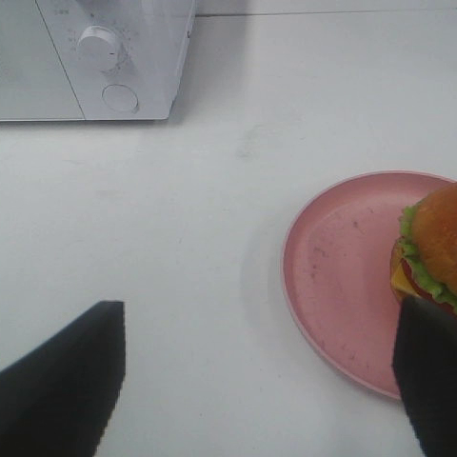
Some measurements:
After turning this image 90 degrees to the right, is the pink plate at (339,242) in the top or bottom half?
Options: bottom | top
bottom
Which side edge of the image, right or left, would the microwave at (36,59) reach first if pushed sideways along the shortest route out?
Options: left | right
left
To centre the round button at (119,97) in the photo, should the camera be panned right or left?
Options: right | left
left
